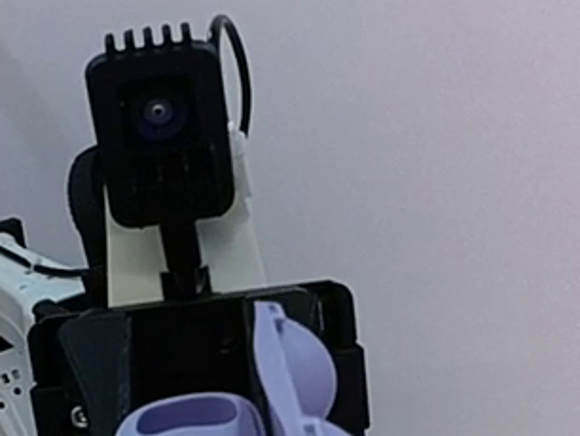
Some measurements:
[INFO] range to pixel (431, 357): 605 mm.
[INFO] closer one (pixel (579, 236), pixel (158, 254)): Pixel (158, 254).
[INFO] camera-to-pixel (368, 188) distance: 585 mm.
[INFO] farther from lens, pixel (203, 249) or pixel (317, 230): Pixel (317, 230).
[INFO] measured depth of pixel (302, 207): 597 mm.
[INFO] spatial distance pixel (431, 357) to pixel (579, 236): 182 mm.
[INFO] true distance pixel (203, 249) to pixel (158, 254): 14 mm.
